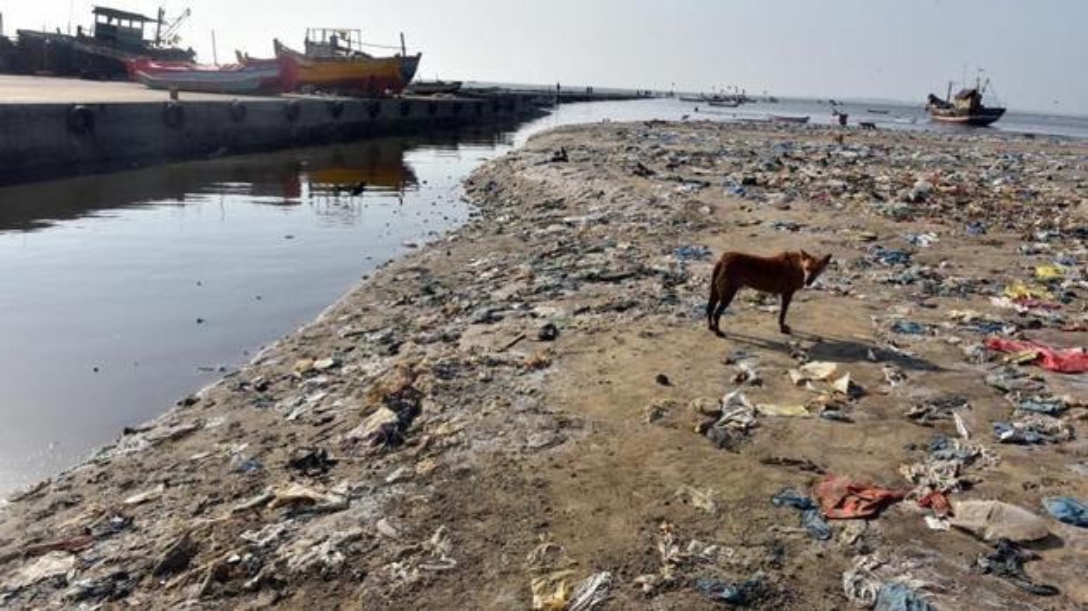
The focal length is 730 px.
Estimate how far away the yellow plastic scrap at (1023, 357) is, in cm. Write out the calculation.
Edges: (1005, 359), (1038, 355)
Real size ~ 28.1 cm
Size in pixels = sqrt((1038 - 1005)**2 + (359 - 355)**2) = 33 px
Depth = focal length * real size / size in pixels = 730 * 28.1 / 33 = 621.6 cm
